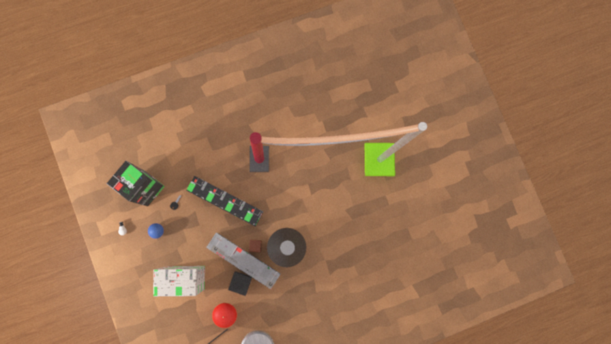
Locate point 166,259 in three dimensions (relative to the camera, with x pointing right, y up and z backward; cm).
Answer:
(-36.1, -22.6, -147.4)

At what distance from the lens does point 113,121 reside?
4.952 ft

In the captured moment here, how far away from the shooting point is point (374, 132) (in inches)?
45.98

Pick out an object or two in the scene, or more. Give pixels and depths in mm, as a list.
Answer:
- box (179, 280): 1304 mm
- ball (155, 231): 1442 mm

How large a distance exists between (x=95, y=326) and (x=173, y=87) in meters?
1.095

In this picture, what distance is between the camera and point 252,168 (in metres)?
1.499

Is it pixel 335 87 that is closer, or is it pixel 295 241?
pixel 295 241

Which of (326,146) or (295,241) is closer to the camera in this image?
(295,241)

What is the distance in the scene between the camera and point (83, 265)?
7.061 feet

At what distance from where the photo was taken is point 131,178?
50.96 inches

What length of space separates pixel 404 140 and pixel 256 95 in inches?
19.53

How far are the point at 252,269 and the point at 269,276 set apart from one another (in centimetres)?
4.7

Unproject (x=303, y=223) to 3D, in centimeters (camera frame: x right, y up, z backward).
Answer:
(-0.5, -13.7, -150.4)

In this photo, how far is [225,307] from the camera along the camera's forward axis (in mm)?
1419

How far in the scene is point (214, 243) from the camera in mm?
1449

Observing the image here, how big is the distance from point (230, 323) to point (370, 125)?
25.07 inches

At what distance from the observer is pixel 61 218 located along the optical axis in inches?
85.39
